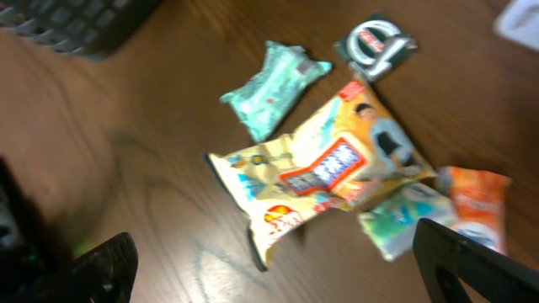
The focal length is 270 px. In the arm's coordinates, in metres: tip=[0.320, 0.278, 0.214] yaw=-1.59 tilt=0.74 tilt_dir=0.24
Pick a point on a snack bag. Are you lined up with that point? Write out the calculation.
Snack bag: pixel (388, 222)
Where the gripper would land if lowered straight down: (313, 236)
Gap right in the image ~ 0.071 m
Gap up in the image ~ 0.014 m
Image right, in the arm's axes = (cos(yaw), sin(yaw)) = (cos(-1.59), sin(-1.59)) = (-0.019, -1.000)
Image up, in the arm's axes = (-sin(yaw), cos(yaw)) = (1.000, -0.019)
Move = gap right * image right + gap up * image up = 0.071 * (-0.019, -1.000) + 0.014 * (1.000, -0.019) = (0.013, -0.071) m
Target = tip + move = (0.320, 0.278) + (0.013, -0.071) = (0.333, 0.207) m
Distance to move = sqrt(0.013**2 + (-0.071)**2) = 0.072 m
Lined up (within 0.02 m)? 0.072 >= 0.02, so no
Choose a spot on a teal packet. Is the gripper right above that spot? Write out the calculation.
Teal packet: pixel (261, 101)
Where the gripper would land if lowered straight down: (313, 236)
Gap right in the image ~ -0.050 m
Gap up in the image ~ 0.149 m
Image right, in the arm's axes = (cos(yaw), sin(yaw)) = (cos(-1.59), sin(-1.59)) = (-0.019, -1.000)
Image up, in the arm's axes = (-sin(yaw), cos(yaw)) = (1.000, -0.019)
Move = gap right * image right + gap up * image up = -0.050 * (-0.019, -1.000) + 0.149 * (1.000, -0.019) = (0.150, 0.047) m
Target = tip + move = (0.320, 0.278) + (0.150, 0.047) = (0.470, 0.325) m
Distance to move = sqrt(0.150**2 + 0.047**2) = 0.157 m
Lined up (within 0.02 m)? 0.157 >= 0.02, so no
